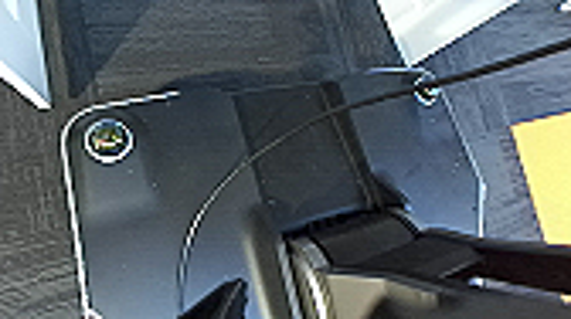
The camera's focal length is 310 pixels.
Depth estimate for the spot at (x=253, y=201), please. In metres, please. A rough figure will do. 0.42m
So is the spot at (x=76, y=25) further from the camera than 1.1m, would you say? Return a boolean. false
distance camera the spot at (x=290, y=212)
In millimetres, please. 457mm
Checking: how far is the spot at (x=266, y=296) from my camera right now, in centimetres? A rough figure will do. 39cm
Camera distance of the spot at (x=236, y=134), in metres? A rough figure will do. 0.44m
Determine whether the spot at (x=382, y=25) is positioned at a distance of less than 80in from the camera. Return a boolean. true
